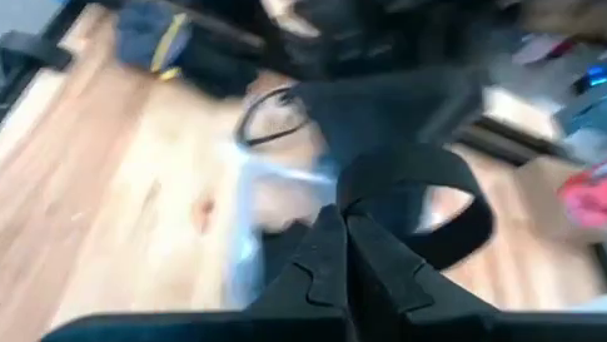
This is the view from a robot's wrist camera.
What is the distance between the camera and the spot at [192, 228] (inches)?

About 14.1 in.

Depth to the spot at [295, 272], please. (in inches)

About 2.8 in.

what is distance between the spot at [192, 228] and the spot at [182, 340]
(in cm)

About 33.6 cm.

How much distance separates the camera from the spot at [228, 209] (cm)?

About 38.3 cm.

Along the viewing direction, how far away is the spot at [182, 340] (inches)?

About 1.4 in.

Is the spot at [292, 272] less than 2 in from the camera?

No.

